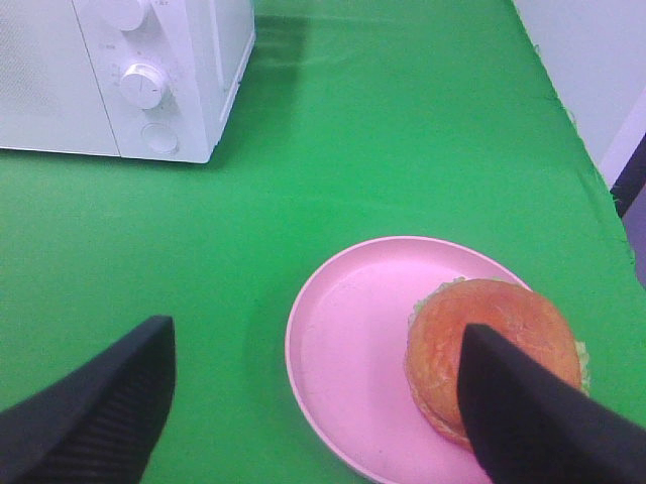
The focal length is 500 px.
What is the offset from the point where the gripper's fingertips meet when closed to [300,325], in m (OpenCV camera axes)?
(-0.017, 0.047, 0.266)

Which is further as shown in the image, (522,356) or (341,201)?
(341,201)

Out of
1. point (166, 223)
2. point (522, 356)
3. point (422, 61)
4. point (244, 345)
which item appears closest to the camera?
point (522, 356)

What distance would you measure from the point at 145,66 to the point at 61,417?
0.431 meters

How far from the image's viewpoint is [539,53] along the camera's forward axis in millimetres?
737

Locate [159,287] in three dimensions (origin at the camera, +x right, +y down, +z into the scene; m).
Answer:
(-0.138, 0.055, 0.430)

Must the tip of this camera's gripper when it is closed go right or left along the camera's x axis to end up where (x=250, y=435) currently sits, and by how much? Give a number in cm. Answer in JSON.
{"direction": "left", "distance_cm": 4.9}

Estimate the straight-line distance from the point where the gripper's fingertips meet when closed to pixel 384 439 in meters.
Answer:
0.252

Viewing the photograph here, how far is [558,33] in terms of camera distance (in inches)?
26.96

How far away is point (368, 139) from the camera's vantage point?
588 mm

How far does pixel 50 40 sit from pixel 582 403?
48.9 centimetres

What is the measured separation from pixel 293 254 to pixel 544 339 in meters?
0.233

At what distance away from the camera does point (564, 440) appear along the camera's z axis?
83mm

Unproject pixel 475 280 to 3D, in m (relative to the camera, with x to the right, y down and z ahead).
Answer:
(0.101, 0.038, 0.333)

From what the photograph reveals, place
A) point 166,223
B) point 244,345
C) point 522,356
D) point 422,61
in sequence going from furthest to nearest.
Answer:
point 422,61, point 166,223, point 244,345, point 522,356

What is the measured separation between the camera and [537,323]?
0.295 m

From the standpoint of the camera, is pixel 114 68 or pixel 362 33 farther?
pixel 362 33

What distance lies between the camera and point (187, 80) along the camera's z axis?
46.1 cm

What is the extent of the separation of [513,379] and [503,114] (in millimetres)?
588

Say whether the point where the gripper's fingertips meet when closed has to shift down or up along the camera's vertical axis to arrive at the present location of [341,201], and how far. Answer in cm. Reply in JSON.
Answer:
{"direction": "up", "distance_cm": 5.4}

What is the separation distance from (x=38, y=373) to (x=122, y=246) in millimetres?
128

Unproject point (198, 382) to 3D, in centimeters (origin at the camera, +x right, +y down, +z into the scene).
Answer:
(-9.1, 11.7, 37.2)

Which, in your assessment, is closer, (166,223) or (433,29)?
(166,223)

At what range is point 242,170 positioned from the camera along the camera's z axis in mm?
540

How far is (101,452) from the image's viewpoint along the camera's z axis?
0.240ft

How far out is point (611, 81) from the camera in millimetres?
558

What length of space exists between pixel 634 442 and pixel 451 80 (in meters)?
0.662
